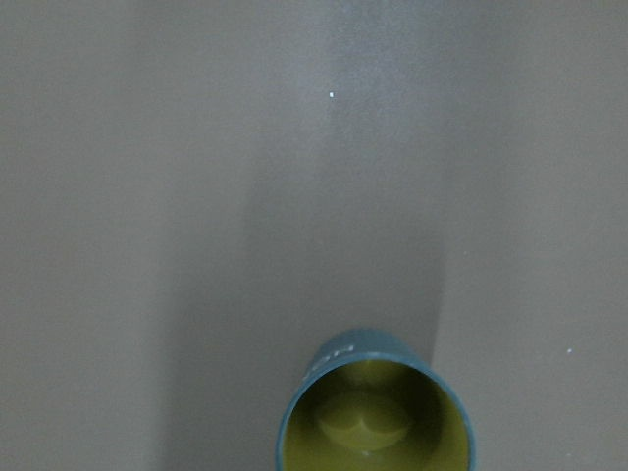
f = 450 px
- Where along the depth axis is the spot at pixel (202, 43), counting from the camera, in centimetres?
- 30.7cm
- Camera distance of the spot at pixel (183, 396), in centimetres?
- 29.2cm
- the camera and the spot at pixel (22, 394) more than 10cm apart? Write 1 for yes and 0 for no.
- 1
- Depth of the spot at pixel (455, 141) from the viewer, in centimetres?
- 29.5cm
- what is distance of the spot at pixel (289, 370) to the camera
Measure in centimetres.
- 29.0cm
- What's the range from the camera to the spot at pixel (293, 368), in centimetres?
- 29.0cm
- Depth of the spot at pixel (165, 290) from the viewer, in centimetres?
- 29.7cm
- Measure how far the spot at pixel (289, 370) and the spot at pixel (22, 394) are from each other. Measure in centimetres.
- 17.7cm
